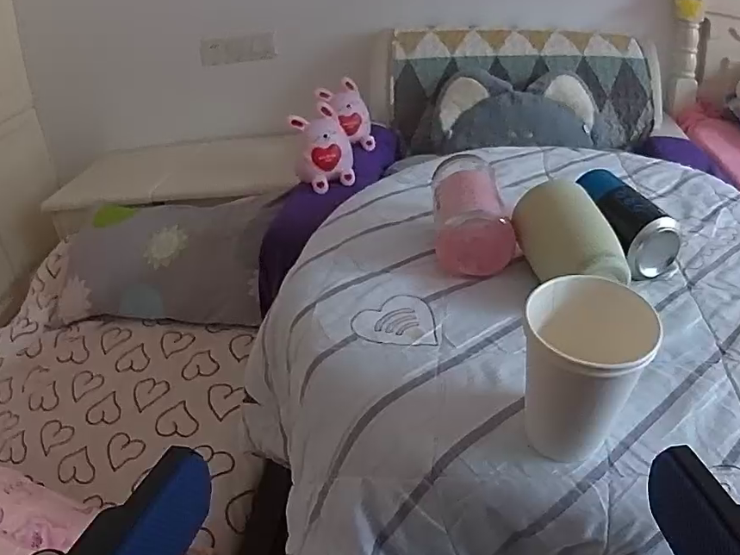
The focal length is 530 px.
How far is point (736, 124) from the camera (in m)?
1.251
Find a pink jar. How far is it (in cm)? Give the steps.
Position in the image: (478, 246)
Edge pixels: (435, 218), (506, 213)
Apparent size = √((506 - 435)² + (218 - 213)²) = 71 px
Physical size ≈ 5.9 cm
Depth = focal length · physical size / apparent size = 530 · 5.9 / 71 = 44.0 cm
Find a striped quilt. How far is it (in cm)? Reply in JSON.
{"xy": [435, 537], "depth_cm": 32.1}
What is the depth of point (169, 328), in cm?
110.3
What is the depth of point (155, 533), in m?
0.085
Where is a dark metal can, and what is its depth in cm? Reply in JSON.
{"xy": [650, 238], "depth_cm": 42.3}
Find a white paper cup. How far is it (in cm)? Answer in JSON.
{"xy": [593, 334], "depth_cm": 27.7}
